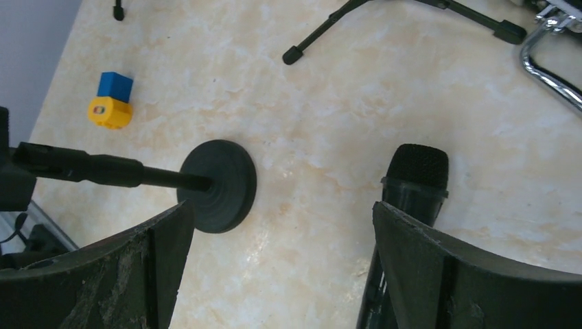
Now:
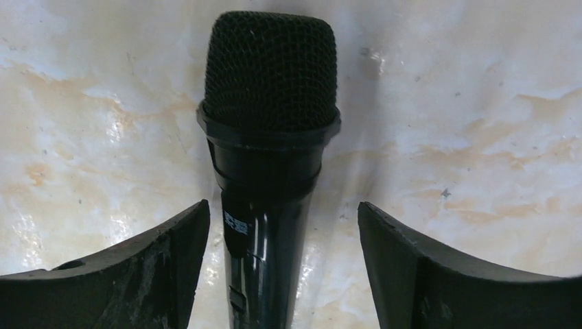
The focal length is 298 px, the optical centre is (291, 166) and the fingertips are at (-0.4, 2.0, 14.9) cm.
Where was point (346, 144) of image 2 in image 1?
[458, 224]
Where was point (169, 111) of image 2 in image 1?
[360, 188]
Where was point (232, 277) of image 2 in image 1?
[373, 276]
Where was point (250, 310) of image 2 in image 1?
[378, 302]
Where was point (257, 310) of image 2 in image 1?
[382, 302]
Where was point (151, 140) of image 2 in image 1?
[345, 201]
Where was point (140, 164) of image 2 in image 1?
[335, 212]
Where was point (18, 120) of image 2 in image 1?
[291, 182]
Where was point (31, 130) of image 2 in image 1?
[294, 187]
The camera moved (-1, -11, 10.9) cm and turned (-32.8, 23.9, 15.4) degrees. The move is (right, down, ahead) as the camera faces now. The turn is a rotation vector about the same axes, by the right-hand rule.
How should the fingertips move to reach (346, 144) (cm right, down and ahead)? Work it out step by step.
Match in image 1: (458, 224)
Lens distortion: small
Without the rotation = (458, 224) rotated by (32.8, -23.9, -15.4) degrees = (310, 21)
Parallax in y = 21 - 144 = -123 px
Pixels from centre = 21 - 166 = -145 px
Depth = (focal length * move down - pixels from centre * move ahead) / parallax = (298 * (-11) - (-145) * 10.9) / (-123) = (-3278 - (-1580.5)) / (-123) = -1697.5 / (-123) = 13.8 cm
Right of the camera = (x - centre x) * depth / focal length = (346 - 291) * 13.8 / 298 = 2.5 cm
Down from the camera = (y - centre y) * depth / focal length = (144 - 166) * 13.8 / 298 = -1.0 cm
From the fingertips = (right, down, depth) - fingertips = (2.5, -1.0, 13.8) - (-0.4, 2.0, 14.9) = (2.9, -3.0, -1.1) cm
Between the fingers? no
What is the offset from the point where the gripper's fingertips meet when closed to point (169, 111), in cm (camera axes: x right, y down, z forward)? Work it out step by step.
Match in image 1: (360, 188)
Lens distortion: small
Without the rotation = (360, 188) rotated by (32.8, -23.9, -15.4) degrees = (210, -1)
Parallax in y = -1 - 111 = -112 px
Pixels from centre = -1 - 166 = -167 px
Depth = (focal length * move down - pixels from centre * move ahead) / parallax = (298 * (-11) - (-167) * 10.9) / (-112) = (-3278 - (-1820.3)) / (-112) = -1457.7 / (-112) = 13.0 cm
Right of the camera = (x - centre x) * depth / focal length = (169 - 291) * 13.0 / 298 = -5.3 cm
Down from the camera = (y - centre y) * depth / focal length = (111 - 166) * 13.0 / 298 = -2.4 cm
From the fingertips = (right, down, depth) - fingertips = (-5.3, -2.4, 13.0) - (-0.4, 2.0, 14.9) = (-4.9, -4.4, -1.9) cm
Between the fingers? no
